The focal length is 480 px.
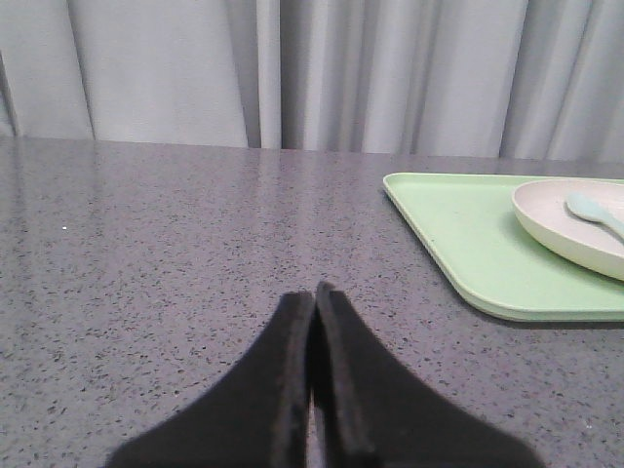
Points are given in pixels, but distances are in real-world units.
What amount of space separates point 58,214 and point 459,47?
1.667 feet

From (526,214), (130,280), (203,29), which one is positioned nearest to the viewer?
(130,280)

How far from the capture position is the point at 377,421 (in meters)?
0.064

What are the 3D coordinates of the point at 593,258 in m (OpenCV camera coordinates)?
(0.188, 0.031, 0.323)

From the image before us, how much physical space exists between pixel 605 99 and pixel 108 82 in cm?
65.9

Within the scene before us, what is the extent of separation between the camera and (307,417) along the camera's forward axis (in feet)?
0.281

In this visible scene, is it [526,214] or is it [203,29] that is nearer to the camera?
[526,214]

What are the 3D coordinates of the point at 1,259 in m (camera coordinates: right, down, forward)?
(-0.206, 0.032, 0.319)

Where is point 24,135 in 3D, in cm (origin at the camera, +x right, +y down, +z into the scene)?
(-36.2, -9.7, 60.6)

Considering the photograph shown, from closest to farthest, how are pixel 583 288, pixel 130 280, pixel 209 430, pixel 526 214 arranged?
pixel 209 430 < pixel 130 280 < pixel 583 288 < pixel 526 214

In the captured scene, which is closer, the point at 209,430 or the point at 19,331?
the point at 209,430

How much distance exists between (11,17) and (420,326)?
56.6 centimetres

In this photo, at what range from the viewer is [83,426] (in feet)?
0.645

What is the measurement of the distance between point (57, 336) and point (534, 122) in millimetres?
628

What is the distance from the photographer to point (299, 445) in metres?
0.071

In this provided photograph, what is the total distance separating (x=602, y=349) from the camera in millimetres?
266

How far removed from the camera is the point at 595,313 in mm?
279

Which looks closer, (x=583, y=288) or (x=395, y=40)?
(x=583, y=288)

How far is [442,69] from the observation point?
2.112ft

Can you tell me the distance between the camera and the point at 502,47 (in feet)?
2.024

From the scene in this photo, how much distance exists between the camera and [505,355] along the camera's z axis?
25.6cm

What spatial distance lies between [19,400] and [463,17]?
609mm

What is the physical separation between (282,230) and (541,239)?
0.198m
